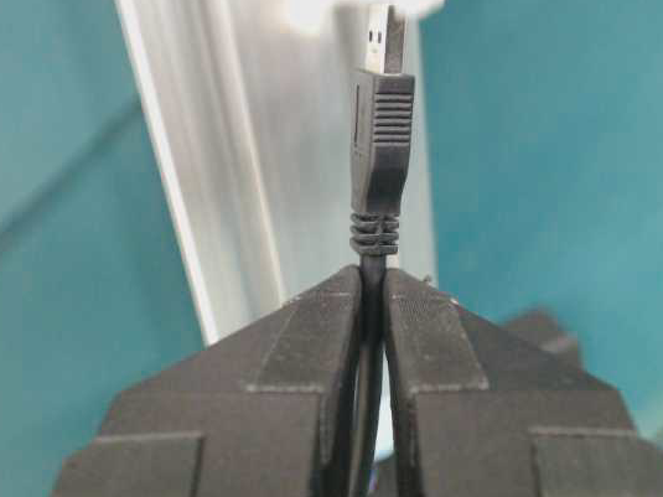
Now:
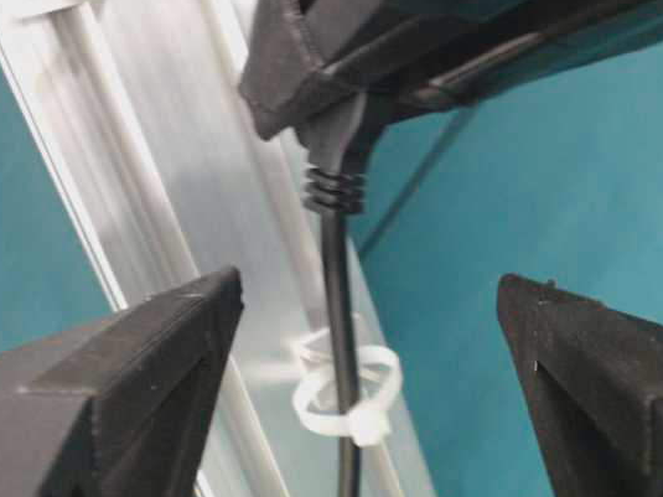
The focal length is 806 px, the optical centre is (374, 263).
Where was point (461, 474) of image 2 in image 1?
[466, 206]
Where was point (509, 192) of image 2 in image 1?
out of view
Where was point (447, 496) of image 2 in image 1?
[443, 228]
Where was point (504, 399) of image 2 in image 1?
[539, 134]
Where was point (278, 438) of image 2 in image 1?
[254, 69]
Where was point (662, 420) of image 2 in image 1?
on the gripper
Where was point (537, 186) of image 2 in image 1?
out of view
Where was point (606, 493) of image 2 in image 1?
on the gripper
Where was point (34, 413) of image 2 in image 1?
on the gripper
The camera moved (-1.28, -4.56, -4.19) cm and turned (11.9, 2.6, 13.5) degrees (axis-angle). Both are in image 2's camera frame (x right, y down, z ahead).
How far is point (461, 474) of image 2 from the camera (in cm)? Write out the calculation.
Same point in image 1: (466, 206)
Lens distortion: small
Without the rotation = (466, 206) rotated by (-11.9, -2.6, -13.5) degrees = (434, 357)
Disparity in y = 357 − 474 = -117 px
Pixels from centre = 357 − 263 = 94 px
Depth = (focal length × move down − pixels from centre × move ahead) ÷ disparity = (806 × (-4.56) − 94 × (-4.19)) ÷ (-117) = (-3675.36 − (-393.86)) ÷ (-117) = -3281.5 ÷ (-117) = 28.0 cm
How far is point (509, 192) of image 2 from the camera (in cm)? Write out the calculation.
Same point in image 1: out of view, so can't triangulate
Estimated depth ≈ 27.1 cm
